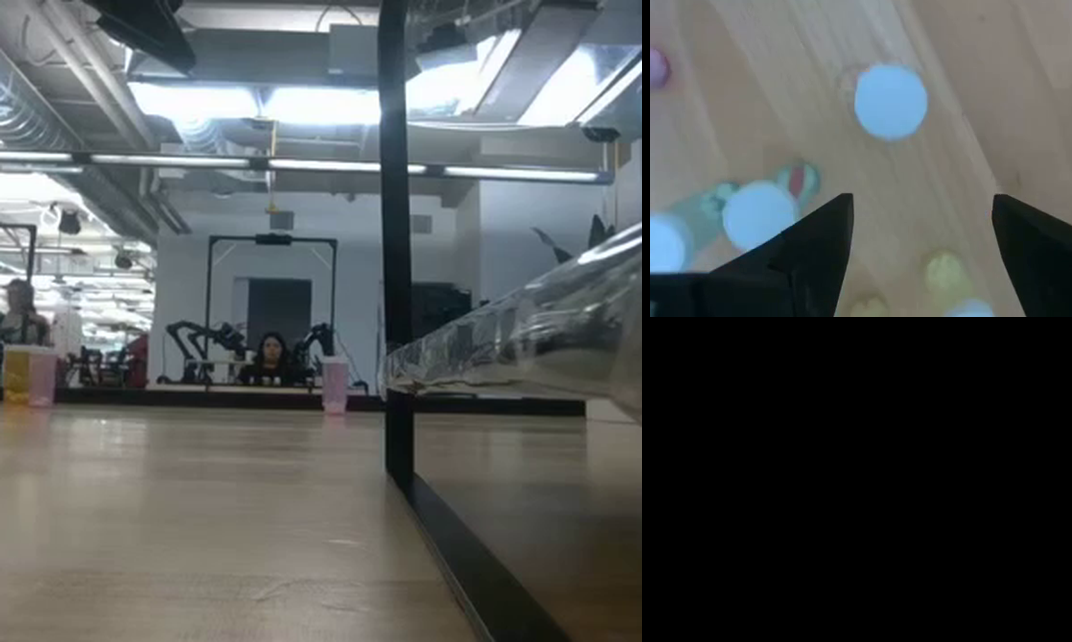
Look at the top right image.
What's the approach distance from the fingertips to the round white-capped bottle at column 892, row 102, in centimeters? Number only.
1.2
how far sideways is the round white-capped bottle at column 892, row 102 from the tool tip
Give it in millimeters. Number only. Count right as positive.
-14
